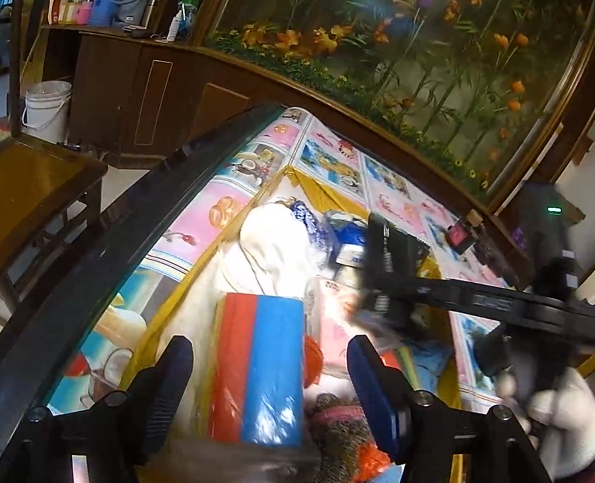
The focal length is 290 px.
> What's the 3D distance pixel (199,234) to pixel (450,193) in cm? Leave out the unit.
149.8
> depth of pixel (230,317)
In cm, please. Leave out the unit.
14.4
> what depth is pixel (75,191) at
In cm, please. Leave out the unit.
53.7
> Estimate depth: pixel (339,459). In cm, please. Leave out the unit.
11.0
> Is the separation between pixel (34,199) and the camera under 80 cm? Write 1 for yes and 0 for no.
1
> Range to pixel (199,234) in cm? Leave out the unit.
24.6
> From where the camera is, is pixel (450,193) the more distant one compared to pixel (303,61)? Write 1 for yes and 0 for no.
1
